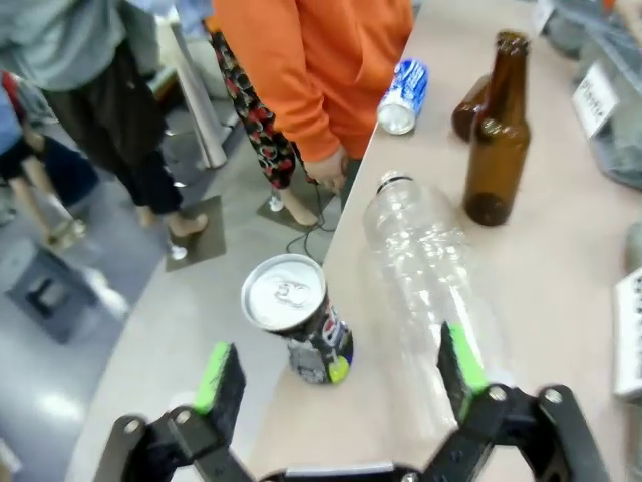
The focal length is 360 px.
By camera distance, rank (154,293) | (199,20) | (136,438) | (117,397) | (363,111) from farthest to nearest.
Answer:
(154,293) → (117,397) → (199,20) → (363,111) → (136,438)

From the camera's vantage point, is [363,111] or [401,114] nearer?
[401,114]

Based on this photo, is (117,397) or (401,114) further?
(117,397)

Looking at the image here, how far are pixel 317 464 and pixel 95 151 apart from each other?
1246mm

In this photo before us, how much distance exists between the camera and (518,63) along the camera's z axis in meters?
0.214

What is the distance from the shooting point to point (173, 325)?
135.9 cm

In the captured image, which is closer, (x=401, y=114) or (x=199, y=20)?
(x=401, y=114)

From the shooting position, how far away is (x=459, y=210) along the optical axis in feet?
1.188

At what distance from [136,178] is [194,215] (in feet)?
1.665

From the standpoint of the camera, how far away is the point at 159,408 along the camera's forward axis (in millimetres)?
1148

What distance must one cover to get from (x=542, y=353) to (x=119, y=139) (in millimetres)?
1245

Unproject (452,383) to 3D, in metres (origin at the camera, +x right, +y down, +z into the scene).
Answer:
(0.046, 0.048, 0.116)

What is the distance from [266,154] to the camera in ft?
4.044

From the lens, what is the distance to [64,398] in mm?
1216

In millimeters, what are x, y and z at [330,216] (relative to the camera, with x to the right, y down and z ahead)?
(36, -133, 1564)

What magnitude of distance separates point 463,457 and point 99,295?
1.841 metres

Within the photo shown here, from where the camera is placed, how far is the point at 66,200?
1.916m

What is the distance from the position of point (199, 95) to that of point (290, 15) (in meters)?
1.450

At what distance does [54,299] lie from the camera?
1503mm

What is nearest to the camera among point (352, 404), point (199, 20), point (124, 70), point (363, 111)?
point (352, 404)

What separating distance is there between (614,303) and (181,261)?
1.584 meters

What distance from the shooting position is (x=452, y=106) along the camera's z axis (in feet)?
1.548

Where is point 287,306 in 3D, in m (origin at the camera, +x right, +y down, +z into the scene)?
(-0.020, 0.034, 0.208)
